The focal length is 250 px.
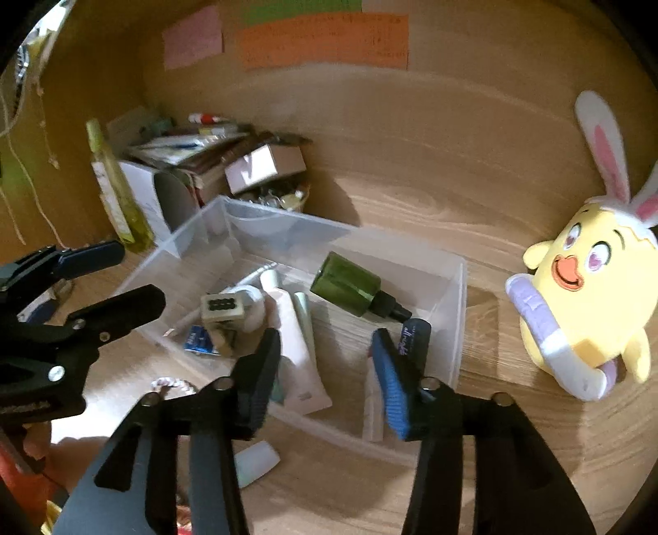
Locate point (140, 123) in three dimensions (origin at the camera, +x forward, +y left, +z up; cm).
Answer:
(29.4, 31.6, 25.8)

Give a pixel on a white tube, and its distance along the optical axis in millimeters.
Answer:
(295,341), 193 millimeters

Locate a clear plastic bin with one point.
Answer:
[411,246]

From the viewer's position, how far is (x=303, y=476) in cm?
14.1

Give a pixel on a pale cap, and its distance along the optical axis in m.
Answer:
(257, 461), 0.139 m

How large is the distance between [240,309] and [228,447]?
148mm

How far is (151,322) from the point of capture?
204mm

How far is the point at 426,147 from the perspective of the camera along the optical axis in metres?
0.231

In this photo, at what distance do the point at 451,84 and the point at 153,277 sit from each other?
33.7 centimetres

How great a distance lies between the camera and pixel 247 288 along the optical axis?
22.9 cm

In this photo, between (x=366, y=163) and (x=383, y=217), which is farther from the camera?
(x=383, y=217)

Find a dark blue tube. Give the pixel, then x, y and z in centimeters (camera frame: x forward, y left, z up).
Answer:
[413,337], at (19.2, -7.2, -5.2)

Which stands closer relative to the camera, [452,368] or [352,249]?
[452,368]

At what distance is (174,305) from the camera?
22.6 centimetres

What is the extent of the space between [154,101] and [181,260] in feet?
1.218

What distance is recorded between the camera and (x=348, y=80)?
8.38 inches

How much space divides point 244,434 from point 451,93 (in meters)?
0.292

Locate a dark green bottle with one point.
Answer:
[345,283]

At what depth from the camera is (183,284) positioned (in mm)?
232

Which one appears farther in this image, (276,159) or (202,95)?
(202,95)

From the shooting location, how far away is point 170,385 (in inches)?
7.34

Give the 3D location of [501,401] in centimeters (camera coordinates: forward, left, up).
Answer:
(6.1, -5.9, -4.3)
